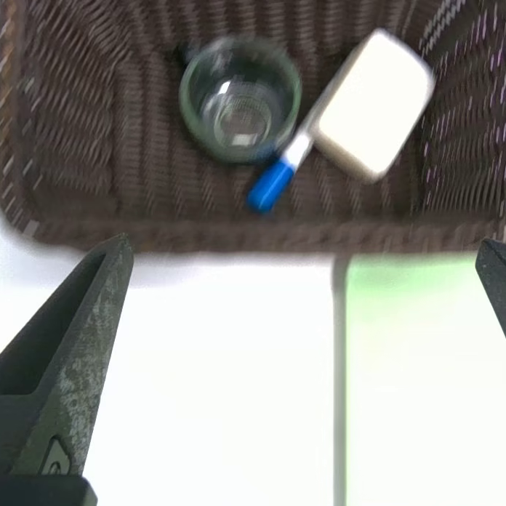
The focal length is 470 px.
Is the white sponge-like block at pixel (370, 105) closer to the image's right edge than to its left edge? yes
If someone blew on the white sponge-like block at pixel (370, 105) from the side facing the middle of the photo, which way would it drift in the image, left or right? right
